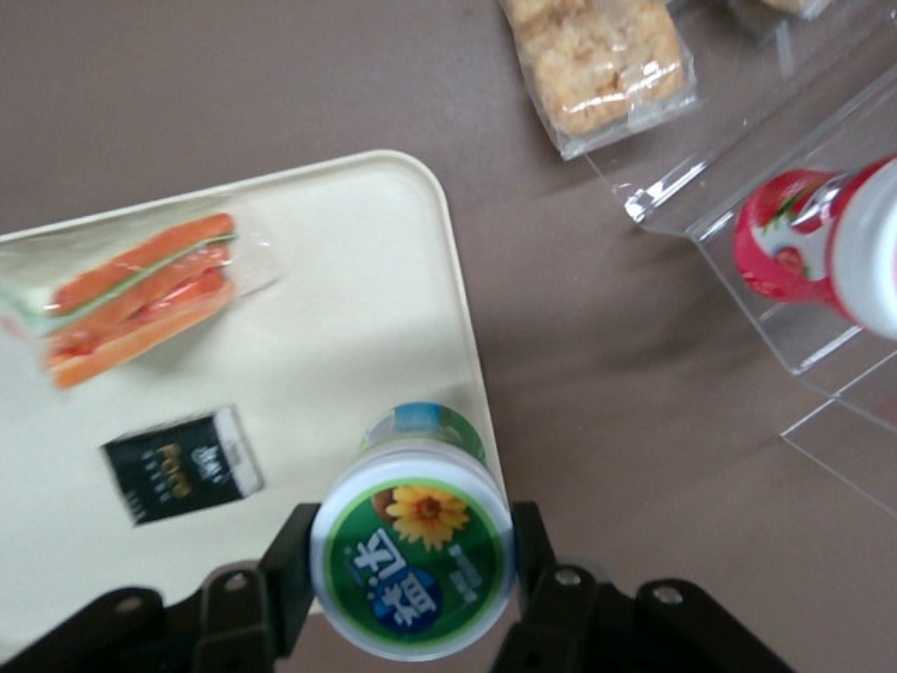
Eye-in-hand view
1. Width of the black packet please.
roughly 7.4 cm
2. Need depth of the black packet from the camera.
roughly 30.7 cm
